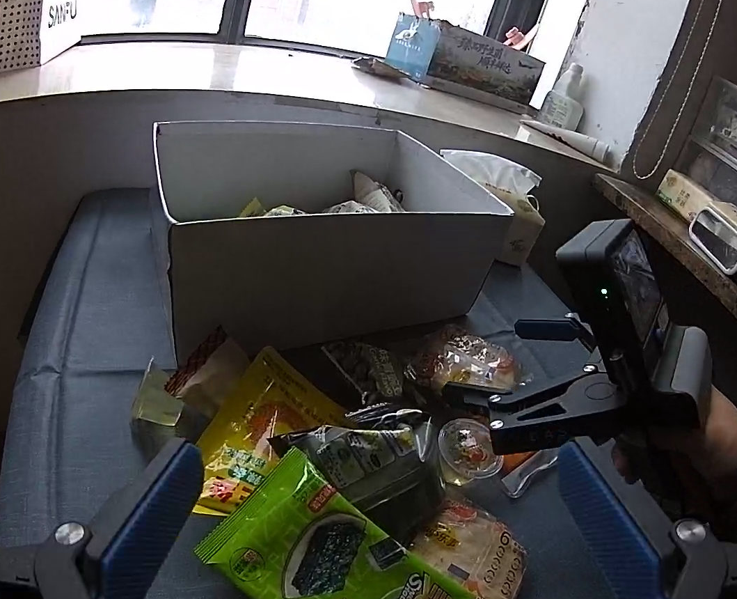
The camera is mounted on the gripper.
Question: How far does the point at (184, 377) lie from the point of view of this shot? Answer in a sentence.
Answer: In this image, the depth of the point at (184, 377) is roughly 0.249 m.

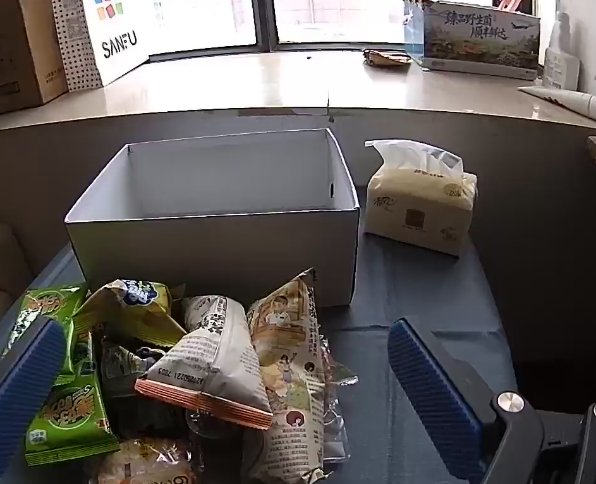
Question: How far does the point at (529, 106) lie from the point of view of this shot? Answer in a sentence.
Answer: In this image, the depth of the point at (529, 106) is roughly 0.585 m.

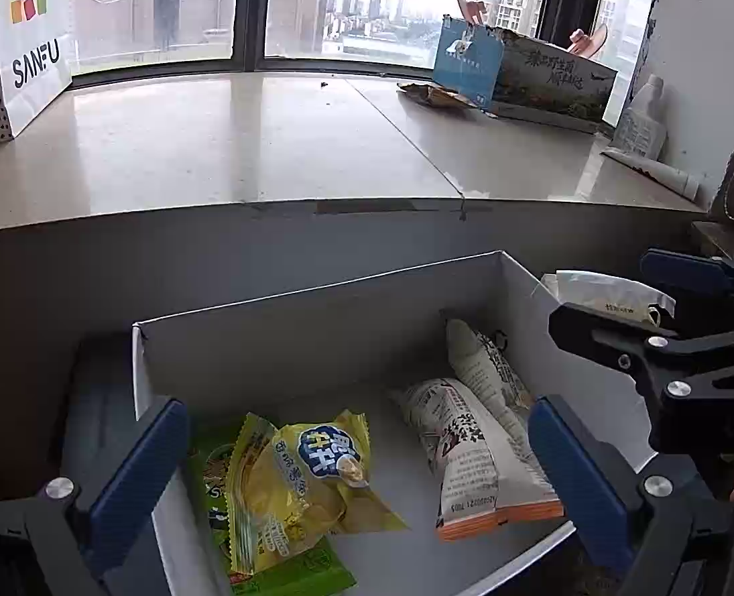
Question: How far does the point at (432, 282) lie from the point of view of this shot? Answer in a sentence.
Answer: In this image, the depth of the point at (432, 282) is roughly 0.314 m.

